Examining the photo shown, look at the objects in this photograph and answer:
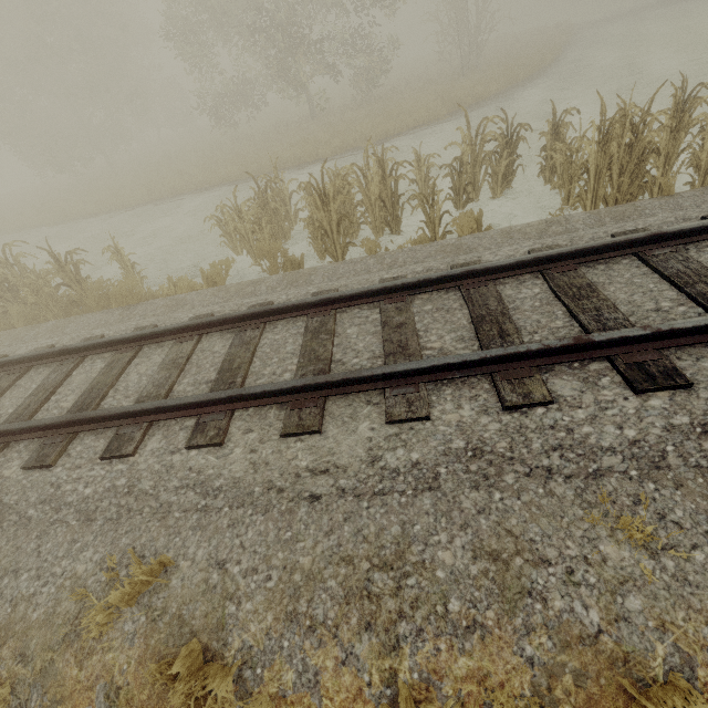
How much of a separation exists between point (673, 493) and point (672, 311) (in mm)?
1873

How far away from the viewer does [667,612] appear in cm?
197

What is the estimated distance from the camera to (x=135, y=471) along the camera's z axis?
11.3ft

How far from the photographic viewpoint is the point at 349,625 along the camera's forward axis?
2.28 meters

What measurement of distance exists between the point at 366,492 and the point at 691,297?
11.7ft

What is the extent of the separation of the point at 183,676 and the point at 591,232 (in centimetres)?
610

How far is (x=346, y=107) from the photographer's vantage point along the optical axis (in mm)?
21188

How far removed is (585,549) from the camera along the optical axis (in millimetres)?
2236

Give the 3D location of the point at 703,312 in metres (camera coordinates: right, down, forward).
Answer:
(3.19, -0.38, 3.24)

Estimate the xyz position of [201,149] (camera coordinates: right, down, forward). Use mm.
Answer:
(-10353, -13892, 24094)

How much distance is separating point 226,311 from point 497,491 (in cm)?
449

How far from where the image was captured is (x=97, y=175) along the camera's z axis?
91.2 ft

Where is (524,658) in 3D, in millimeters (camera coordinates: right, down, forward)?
(972, 1734, 2014)

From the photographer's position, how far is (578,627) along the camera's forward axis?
202 cm

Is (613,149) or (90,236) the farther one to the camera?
(90,236)

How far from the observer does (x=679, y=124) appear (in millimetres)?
5652

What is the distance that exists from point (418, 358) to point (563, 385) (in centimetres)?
128

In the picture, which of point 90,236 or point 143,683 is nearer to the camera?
point 143,683

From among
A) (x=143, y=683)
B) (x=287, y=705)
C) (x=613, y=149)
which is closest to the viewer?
(x=287, y=705)

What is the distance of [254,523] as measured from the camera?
2.90m

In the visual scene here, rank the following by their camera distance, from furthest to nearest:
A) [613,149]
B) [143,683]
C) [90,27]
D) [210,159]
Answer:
[90,27] > [210,159] > [613,149] > [143,683]

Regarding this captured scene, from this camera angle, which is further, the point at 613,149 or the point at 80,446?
the point at 613,149
